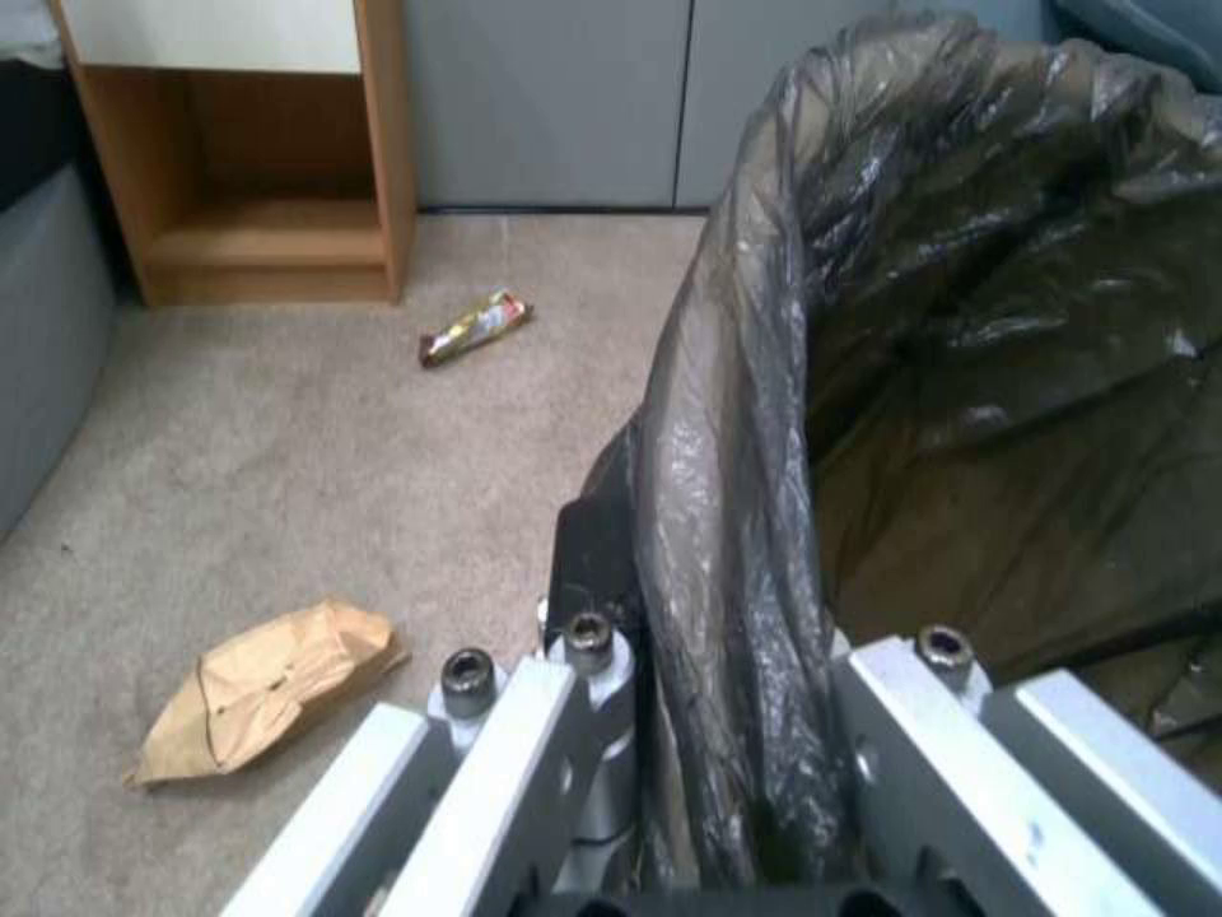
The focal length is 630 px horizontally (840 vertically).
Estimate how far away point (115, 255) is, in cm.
95.9
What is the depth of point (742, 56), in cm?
117.9
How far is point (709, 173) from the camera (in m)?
1.28
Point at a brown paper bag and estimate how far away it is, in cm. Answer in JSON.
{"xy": [256, 689], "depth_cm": 50.4}
